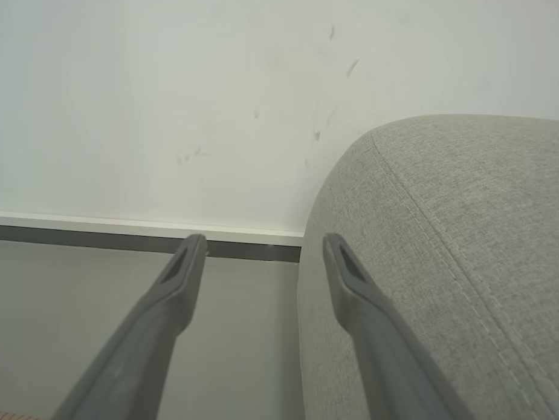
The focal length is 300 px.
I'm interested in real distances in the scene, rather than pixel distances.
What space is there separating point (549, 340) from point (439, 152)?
0.134 metres

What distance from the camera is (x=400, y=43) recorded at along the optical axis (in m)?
0.385

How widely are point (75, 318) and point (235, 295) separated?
24.6cm

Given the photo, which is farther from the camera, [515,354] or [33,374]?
[33,374]

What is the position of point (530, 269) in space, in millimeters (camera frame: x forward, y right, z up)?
(109, 94, -22)

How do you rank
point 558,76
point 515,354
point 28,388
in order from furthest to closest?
point 558,76 → point 28,388 → point 515,354

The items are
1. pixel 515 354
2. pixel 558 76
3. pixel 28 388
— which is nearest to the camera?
pixel 515 354

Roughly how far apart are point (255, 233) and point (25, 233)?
44.9 centimetres

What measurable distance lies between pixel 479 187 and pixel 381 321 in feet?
0.397

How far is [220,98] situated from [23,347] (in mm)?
443

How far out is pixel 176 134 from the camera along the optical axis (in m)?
0.449

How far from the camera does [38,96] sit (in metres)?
0.424

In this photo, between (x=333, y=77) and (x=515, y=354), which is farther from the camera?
(x=333, y=77)

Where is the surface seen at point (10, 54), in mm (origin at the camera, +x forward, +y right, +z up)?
(397, -365, 212)

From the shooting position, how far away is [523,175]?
155 millimetres

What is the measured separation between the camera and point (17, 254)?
1.734ft

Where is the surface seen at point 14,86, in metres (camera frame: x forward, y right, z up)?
(0.418, -0.379, 0.177)

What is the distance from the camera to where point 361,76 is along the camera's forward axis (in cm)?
40.5

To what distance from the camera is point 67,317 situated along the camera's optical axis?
0.431 metres

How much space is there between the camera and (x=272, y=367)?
1.291 feet

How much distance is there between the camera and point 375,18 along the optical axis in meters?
0.373

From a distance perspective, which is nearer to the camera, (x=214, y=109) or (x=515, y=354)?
(x=515, y=354)

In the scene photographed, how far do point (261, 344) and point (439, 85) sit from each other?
1.421ft
